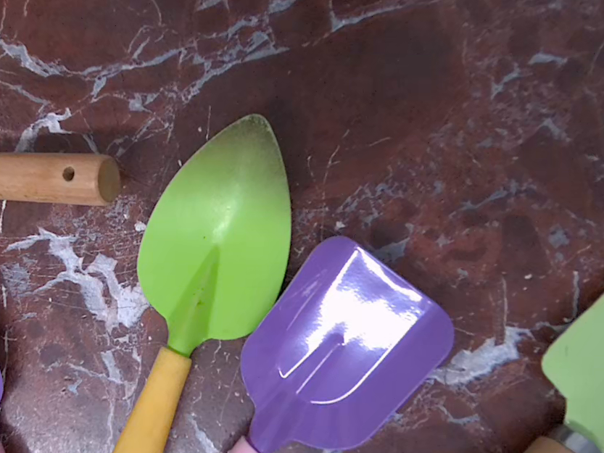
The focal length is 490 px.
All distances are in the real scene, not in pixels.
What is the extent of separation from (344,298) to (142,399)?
0.342 feet

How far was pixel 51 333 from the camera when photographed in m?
0.24

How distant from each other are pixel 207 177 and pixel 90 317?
3.69 inches

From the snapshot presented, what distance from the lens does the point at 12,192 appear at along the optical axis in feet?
0.72

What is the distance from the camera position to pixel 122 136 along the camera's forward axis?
246 millimetres

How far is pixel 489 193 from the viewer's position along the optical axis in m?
0.25

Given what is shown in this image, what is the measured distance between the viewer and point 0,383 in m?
0.22

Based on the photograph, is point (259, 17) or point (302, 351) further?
point (259, 17)

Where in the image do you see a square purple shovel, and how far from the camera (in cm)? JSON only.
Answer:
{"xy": [339, 335], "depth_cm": 23.0}

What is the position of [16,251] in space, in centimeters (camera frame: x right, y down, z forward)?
(-15.6, 1.2, 23.9)

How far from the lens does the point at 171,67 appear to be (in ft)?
0.82

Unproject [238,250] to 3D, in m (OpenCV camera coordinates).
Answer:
(-0.033, 0.011, 0.240)

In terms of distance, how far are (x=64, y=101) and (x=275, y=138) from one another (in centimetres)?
11.7

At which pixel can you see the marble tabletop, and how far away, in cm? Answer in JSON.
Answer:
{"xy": [559, 125], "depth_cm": 25.6}

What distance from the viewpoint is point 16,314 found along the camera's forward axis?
238mm

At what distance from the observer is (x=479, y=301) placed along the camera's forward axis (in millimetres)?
250

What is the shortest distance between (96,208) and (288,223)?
10.1cm

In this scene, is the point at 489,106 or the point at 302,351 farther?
the point at 489,106
